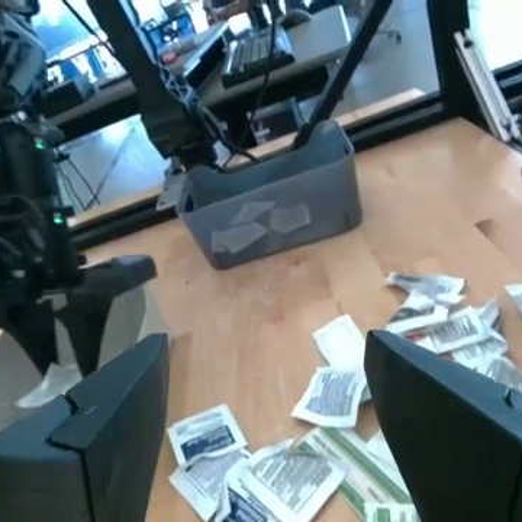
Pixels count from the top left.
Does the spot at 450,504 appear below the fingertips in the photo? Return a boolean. True.
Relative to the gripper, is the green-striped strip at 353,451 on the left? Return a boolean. False
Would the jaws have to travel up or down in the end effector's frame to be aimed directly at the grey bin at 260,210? Shift down.
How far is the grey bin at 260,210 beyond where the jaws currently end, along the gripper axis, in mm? Close to 381mm.
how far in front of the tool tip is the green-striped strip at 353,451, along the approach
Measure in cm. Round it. 13cm.
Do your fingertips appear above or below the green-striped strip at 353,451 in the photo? The fingertips appear above the green-striped strip at 353,451 in the photo.
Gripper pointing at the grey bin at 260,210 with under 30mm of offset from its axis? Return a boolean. False
